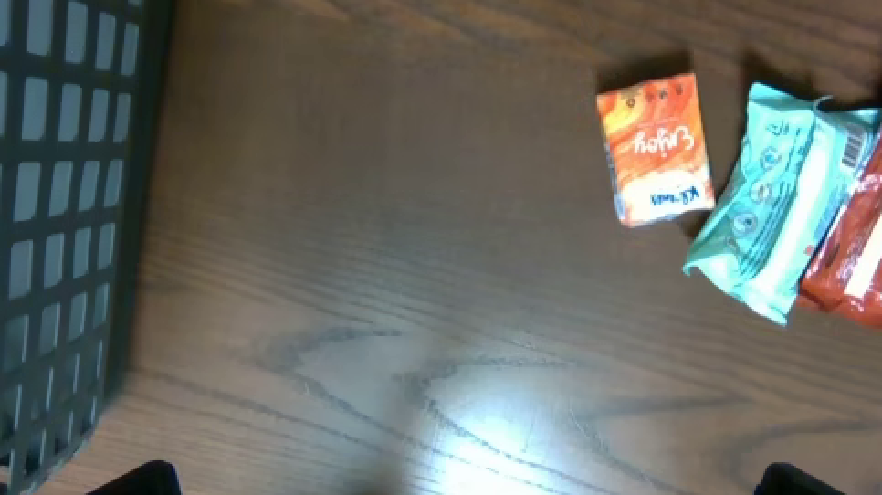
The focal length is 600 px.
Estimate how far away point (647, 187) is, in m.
0.321
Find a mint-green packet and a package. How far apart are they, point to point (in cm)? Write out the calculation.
Mint-green packet: pixel (808, 147), depth ≈ 30.2 cm
Package: pixel (649, 112), depth ≈ 31.5 cm
Gap across the image ≈ 8.1 cm
Depth gap = 31.5 - 30.2 = 1.3 cm
Straight-line distance = sqrt(gap across the image^2 + depth gap^2) = sqrt(8.1^2 + 1.3^2) = 8.2 cm
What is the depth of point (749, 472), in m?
0.381
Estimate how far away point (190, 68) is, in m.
0.366
